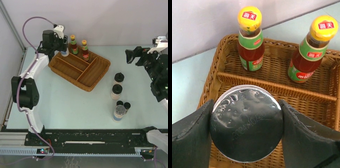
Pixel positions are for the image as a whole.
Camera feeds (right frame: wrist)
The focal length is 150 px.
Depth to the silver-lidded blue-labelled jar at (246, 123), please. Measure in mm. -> Approx. 112 mm.
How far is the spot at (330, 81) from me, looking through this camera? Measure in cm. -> Approx. 36.5 cm.
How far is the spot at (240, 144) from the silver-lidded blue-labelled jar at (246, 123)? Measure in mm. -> Approx. 15 mm.
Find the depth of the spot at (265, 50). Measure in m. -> Approx. 0.377 m.
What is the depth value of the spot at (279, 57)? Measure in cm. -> Approx. 39.2 cm.
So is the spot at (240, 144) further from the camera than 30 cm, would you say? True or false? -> False.
